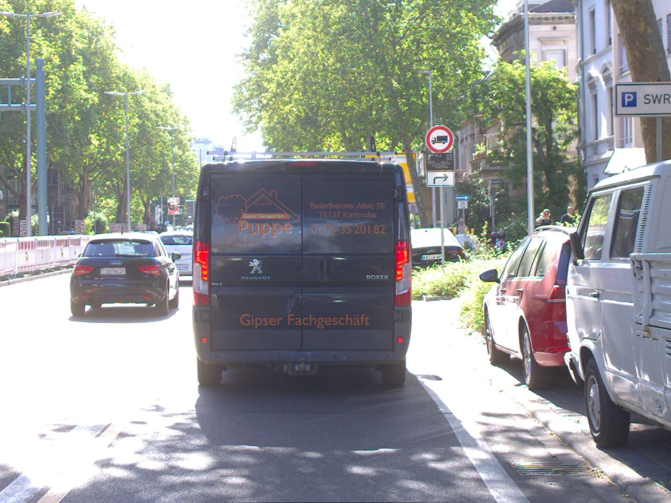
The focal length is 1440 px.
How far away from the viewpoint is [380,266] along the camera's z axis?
1272cm

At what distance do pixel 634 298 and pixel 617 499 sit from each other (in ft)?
4.10

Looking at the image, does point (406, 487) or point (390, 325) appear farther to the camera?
point (390, 325)

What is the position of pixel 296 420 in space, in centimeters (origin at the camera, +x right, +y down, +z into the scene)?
(-31, 133, 1140)

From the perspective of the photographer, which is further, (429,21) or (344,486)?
(429,21)

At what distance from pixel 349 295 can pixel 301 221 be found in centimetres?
78

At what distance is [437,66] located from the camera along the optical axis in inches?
2650

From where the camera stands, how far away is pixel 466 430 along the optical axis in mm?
10969

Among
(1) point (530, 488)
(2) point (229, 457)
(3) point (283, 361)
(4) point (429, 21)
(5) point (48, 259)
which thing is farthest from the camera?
(4) point (429, 21)

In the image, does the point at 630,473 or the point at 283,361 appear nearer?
the point at 630,473

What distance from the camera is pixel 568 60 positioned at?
6882 centimetres

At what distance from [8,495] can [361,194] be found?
5.33m

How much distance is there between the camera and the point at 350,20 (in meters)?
67.0

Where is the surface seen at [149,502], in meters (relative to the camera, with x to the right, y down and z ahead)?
(-1.03, 1.38, 7.97)

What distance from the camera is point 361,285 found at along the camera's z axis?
41.9 feet

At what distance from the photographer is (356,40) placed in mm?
66892

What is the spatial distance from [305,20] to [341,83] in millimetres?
6574

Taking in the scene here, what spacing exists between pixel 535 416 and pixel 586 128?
57496 millimetres

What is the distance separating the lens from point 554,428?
1110 cm

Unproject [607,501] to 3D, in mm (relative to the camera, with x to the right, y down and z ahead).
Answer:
(1544, 1410, 8176)

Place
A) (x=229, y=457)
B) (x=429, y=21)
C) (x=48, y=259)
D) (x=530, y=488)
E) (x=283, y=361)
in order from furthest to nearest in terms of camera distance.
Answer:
1. (x=429, y=21)
2. (x=48, y=259)
3. (x=283, y=361)
4. (x=229, y=457)
5. (x=530, y=488)

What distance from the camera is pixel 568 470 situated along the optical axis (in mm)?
9243

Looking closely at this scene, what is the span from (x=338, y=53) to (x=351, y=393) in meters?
54.9
